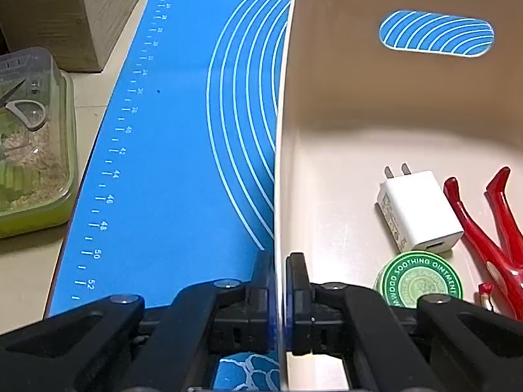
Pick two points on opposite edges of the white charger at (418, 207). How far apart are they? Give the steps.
True size ≈ 3.8 cm
Opposite edges: (386, 224), (443, 195)
Size in pixels = √((443 − 386)² + (224 − 195)²) = 64 px
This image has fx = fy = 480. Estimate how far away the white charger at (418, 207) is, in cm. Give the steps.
Depth = focal length × true size ÷ size in pixels = 480 × 3.8 ÷ 64 = 28.5 cm
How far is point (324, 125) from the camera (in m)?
0.328
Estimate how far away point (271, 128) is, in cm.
33.6
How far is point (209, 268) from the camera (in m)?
0.264
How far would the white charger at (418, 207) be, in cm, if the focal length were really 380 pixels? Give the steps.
Depth = focal length × true size ÷ size in pixels = 380 × 3.8 ÷ 64 = 22.6 cm
